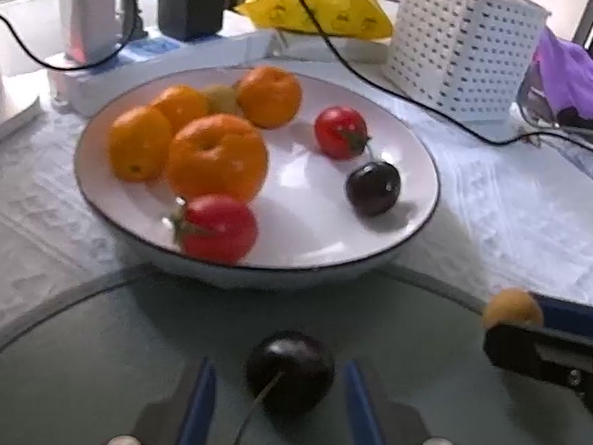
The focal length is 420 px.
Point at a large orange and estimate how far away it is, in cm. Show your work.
Location: (219, 153)
Endpoints: (168, 156), (267, 159)
Apparent size = √((267 - 168)² + (159 - 156)²) = 99 px
Real size ≈ 4.2 cm
Depth = focal length × real size / apparent size = 420 × 4.2 / 99 = 17.8 cm
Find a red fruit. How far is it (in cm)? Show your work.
Location: (216, 228)
Endpoints: (175, 229), (257, 229)
Apparent size = 257 - 175 = 82 px
Real size ≈ 3.1 cm
Depth = focal length × real size / apparent size = 420 × 3.1 / 82 = 15.9 cm
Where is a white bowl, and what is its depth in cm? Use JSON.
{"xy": [312, 240], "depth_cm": 18.9}
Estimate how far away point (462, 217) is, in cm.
22.8
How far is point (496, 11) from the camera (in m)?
0.23
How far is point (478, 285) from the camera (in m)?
0.20
